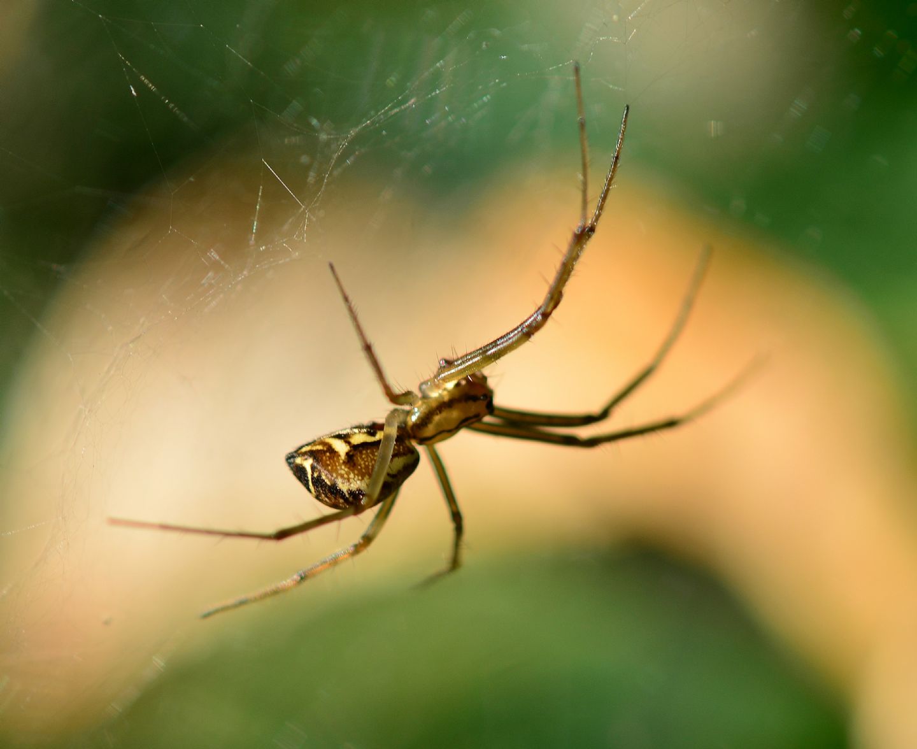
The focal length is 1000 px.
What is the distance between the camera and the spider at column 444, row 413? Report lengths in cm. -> Roughly 2.7 centimeters.
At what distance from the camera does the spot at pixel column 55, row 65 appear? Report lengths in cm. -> Roughly 3.6 centimeters.
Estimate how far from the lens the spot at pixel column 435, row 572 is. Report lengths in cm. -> Roughly 3.3 centimeters.
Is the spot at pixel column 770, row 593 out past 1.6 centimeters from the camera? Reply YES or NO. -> YES.
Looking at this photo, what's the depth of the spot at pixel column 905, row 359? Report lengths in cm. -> Roughly 3.3 centimeters.
